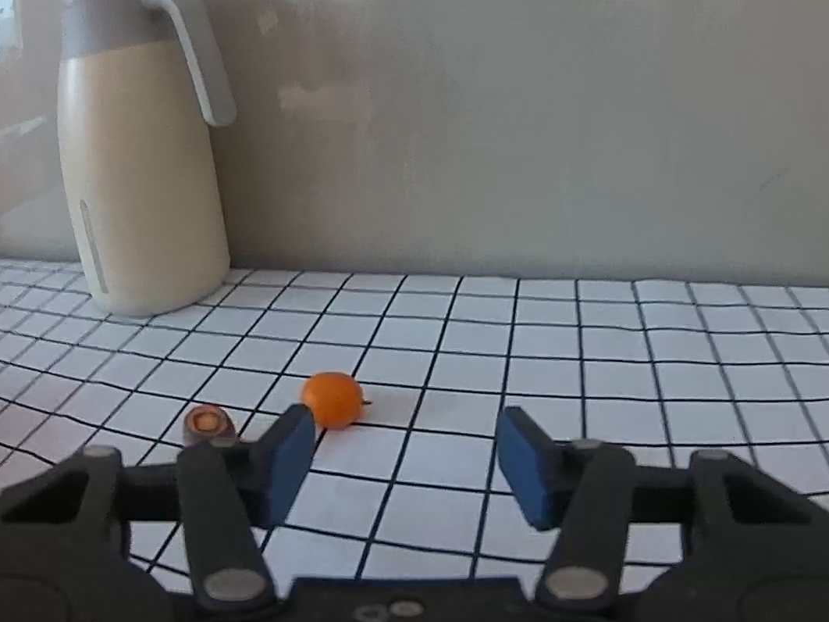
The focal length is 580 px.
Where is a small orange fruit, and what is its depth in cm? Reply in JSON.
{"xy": [333, 396], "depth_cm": 30.8}
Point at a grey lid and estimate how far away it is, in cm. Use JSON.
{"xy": [103, 15], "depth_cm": 35.9}
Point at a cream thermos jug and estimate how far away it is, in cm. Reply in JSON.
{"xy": [142, 79], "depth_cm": 38.6}
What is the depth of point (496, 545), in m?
0.24
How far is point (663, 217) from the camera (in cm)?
44.2
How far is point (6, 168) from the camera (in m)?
0.57
